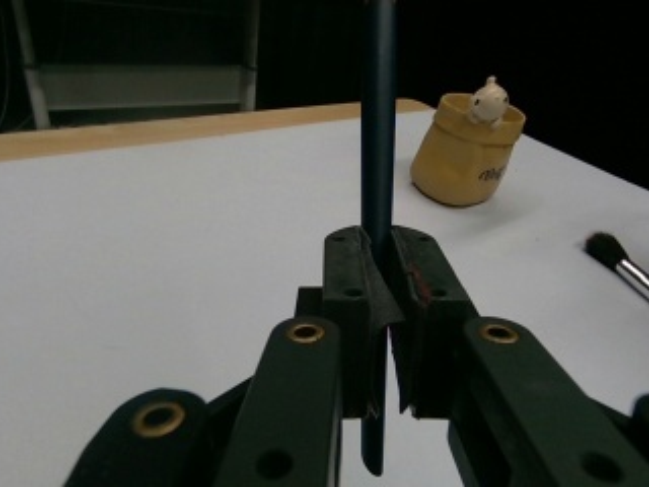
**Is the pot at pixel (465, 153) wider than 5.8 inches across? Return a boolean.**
false

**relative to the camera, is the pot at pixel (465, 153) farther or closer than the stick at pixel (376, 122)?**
farther

